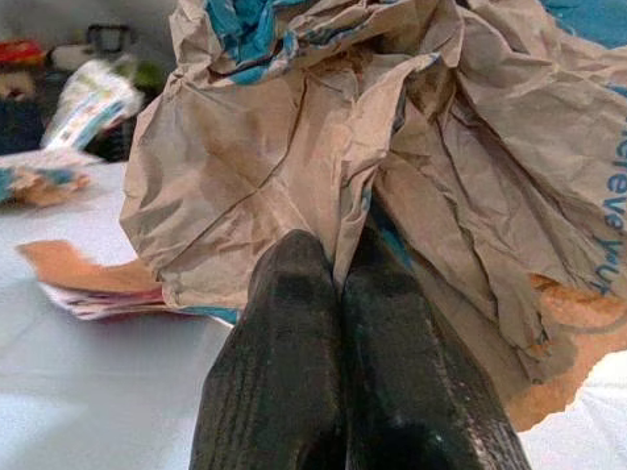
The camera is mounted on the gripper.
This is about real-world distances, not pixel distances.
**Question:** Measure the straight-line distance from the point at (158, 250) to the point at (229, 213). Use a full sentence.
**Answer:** Going straight from the point at (158, 250) to the point at (229, 213) covers 2.1 cm.

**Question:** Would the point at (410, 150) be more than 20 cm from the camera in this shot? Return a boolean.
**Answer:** False

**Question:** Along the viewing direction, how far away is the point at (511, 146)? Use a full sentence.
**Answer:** The z-distance from the camera to the point at (511, 146) is 10.4 cm.

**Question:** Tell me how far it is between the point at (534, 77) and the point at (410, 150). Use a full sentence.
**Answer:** The direct distance between the point at (534, 77) and the point at (410, 150) works out to 2.6 cm.

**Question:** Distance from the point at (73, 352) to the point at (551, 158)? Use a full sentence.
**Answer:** The point at (551, 158) and the point at (73, 352) are 26.5 cm apart.

